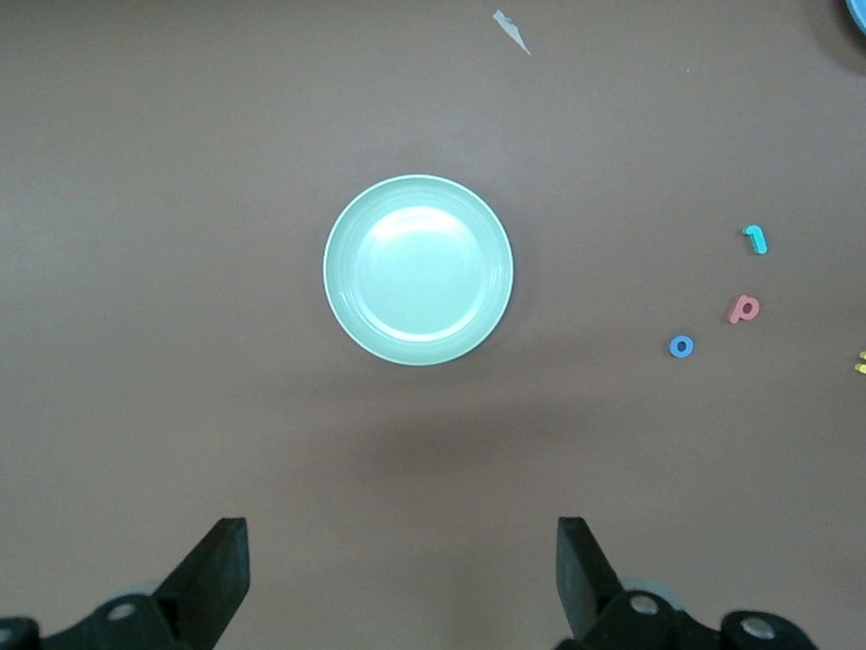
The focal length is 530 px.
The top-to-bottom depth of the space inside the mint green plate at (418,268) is 1.7 cm.
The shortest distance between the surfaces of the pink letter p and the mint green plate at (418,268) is 24.1 cm.
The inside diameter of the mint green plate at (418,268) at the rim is 18.4 cm.
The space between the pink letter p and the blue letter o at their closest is 4.4 cm.
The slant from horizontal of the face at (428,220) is 3°.
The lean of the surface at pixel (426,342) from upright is 65°.
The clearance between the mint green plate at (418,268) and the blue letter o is 18.6 cm.
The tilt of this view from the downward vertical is 8°.
